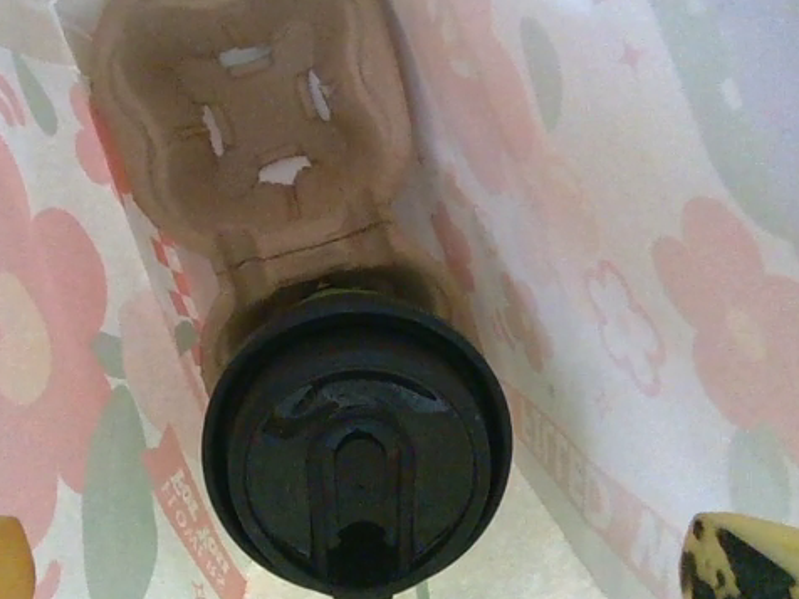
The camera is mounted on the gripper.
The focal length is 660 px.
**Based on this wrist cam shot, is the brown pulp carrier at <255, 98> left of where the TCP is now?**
yep

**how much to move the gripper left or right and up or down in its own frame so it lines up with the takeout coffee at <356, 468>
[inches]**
right 0.1 inches; down 1.8 inches

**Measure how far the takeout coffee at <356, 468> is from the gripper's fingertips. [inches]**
3.3 inches

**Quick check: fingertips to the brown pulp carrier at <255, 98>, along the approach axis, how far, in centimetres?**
21.9 centimetres

